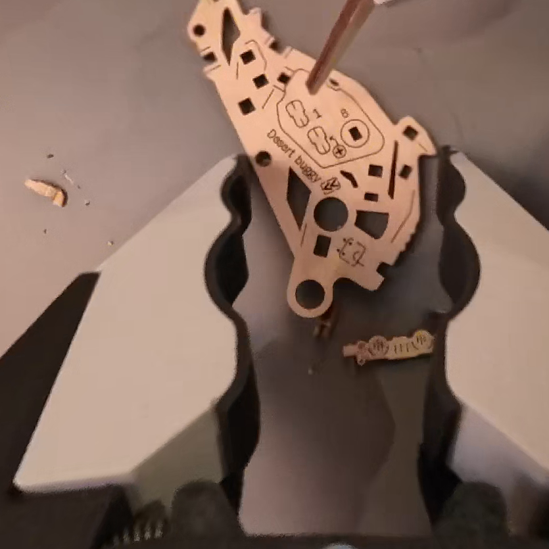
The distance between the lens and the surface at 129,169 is 0.159 m.
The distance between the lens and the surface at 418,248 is 0.148 m.
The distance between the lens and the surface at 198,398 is 0.075 m.
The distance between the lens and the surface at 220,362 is 0.079 m.
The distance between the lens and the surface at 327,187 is 0.148 m.
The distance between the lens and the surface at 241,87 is 0.150 m.
